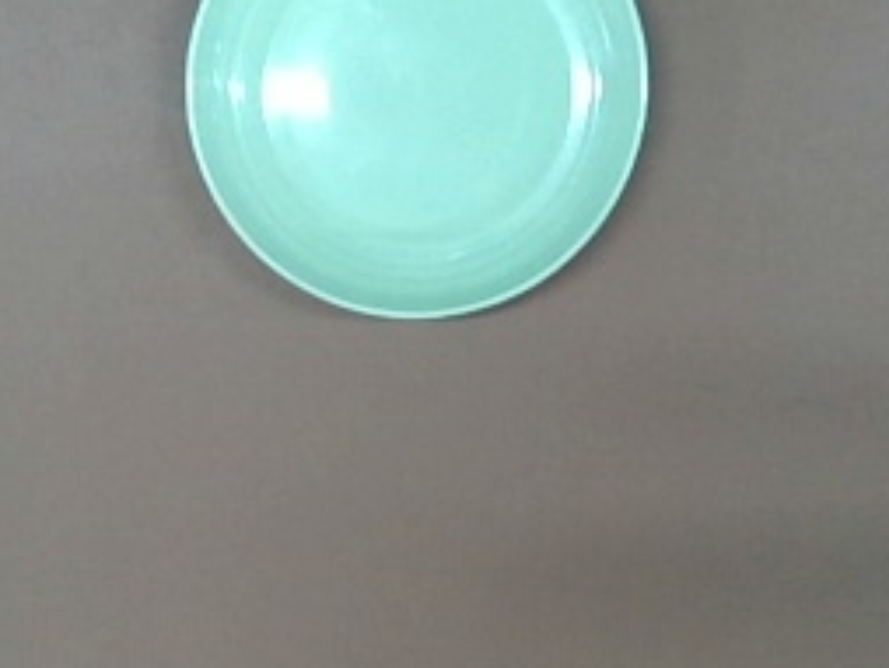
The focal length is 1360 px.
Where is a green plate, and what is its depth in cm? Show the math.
Pixel: (414, 82)
Edge pixels: (187, 85), (649, 85)
Apparent size = 649 - 187 = 462 px
Actual size: about 20.0 cm
Depth = focal length * actual size / apparent size = 1360 * 20.0 / 462 = 58.9 cm
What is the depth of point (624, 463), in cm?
63.0
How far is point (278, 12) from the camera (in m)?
0.601
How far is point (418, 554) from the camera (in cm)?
63.9
